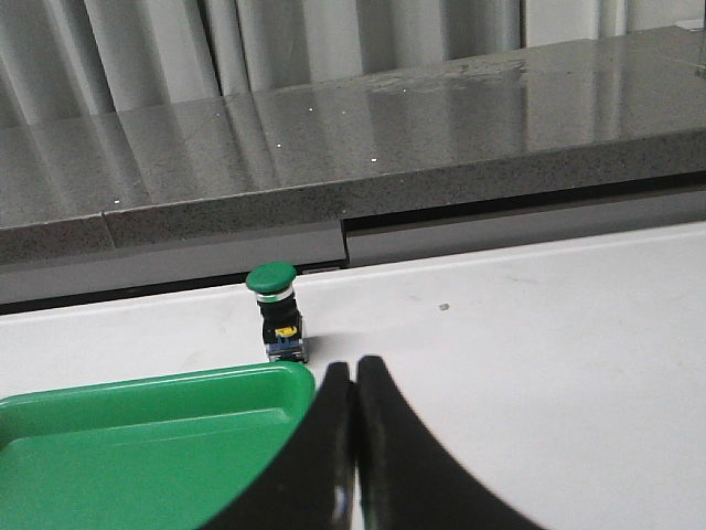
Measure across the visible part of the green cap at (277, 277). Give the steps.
Real size ≈ 3.7 cm
Opposite edges: (246, 277), (295, 277)
Size in pixels = 295 - 246 = 49 px
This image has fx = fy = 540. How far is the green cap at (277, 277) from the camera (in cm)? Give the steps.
Distance = focal length * real size / size in pixels = 540 * 3.7 / 49 = 40.8 cm
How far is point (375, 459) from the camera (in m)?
0.077
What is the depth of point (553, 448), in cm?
32.7
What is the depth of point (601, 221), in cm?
54.3
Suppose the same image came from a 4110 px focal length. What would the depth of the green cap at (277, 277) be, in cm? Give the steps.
Distance = focal length * real size / size in pixels = 4110 * 3.7 / 49 = 310.3 cm
